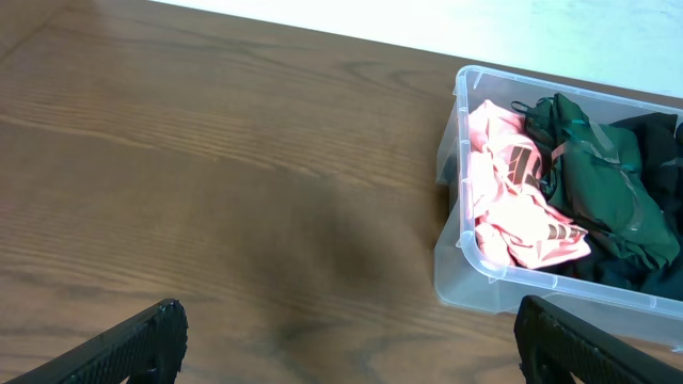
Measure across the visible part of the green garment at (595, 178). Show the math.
Physical size: about 17.4 cm
Edges: (563, 95), (626, 257)
Apparent size = sqrt((626 - 563)^2 + (257 - 95)^2) = 174 px
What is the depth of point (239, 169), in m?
0.461
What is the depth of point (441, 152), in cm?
48.7
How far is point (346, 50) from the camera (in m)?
0.640
